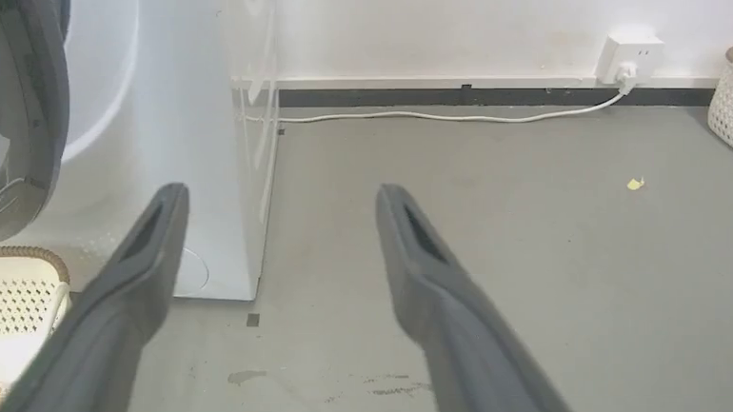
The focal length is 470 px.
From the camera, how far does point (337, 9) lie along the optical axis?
34.78 inches

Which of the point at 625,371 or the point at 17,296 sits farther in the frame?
the point at 625,371

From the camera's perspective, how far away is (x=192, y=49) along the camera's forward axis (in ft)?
1.21

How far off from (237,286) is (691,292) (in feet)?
2.07

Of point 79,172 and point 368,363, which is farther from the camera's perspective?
point 368,363

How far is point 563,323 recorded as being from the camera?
0.68 metres

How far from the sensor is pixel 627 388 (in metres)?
0.62

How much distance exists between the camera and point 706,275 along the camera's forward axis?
76.6 centimetres

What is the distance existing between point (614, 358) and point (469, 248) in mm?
224

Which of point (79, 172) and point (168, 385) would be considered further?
point (168, 385)

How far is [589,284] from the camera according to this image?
73.7 centimetres

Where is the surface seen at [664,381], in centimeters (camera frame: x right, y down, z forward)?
(35.0, 20.7, 63.4)

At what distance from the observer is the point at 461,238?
78.2cm

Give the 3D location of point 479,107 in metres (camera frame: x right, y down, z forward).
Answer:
(0.236, -0.211, 1.047)

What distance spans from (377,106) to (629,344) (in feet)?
2.02

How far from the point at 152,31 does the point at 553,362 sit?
0.60 m

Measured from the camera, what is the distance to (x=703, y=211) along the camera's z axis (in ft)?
2.85

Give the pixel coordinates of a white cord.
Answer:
(445, 114)
